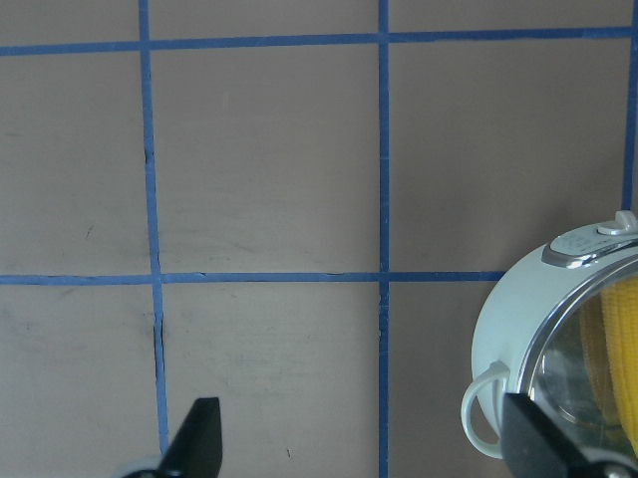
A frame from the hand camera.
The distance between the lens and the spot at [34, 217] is 48.8 centimeters.
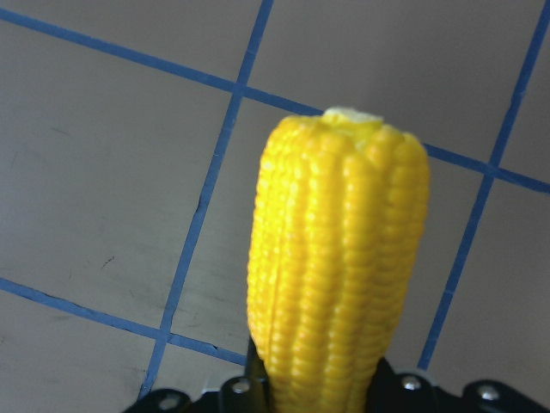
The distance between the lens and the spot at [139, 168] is 36.5 centimeters.
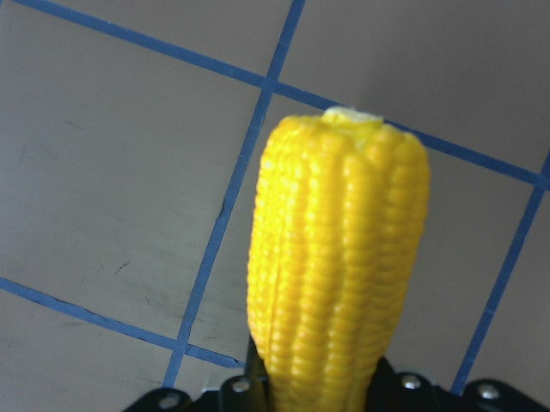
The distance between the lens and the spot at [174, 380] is 35.3 centimeters.
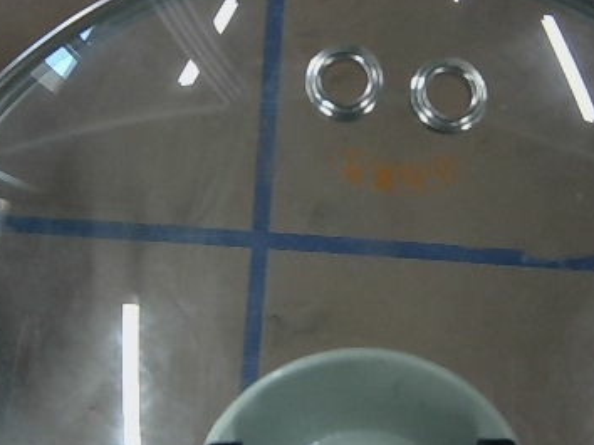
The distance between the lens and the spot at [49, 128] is 19.5 centimeters.
